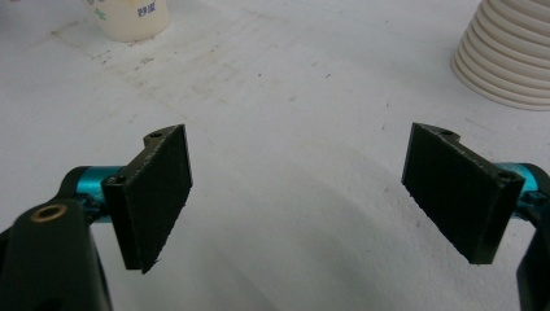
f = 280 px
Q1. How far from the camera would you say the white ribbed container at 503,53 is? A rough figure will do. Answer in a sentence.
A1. I'd estimate 150 mm.

